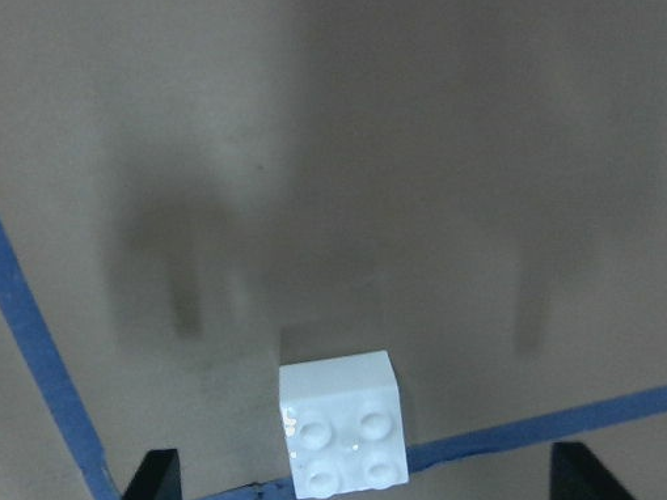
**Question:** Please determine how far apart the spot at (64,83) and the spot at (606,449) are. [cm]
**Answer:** 19.1 cm or so.

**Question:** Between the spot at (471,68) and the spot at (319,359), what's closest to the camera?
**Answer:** Pretty sure it's the spot at (471,68).

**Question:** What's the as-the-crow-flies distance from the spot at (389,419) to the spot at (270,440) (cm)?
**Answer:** approx 4.4 cm

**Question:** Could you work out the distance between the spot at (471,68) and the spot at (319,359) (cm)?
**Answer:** Around 9.0 cm.

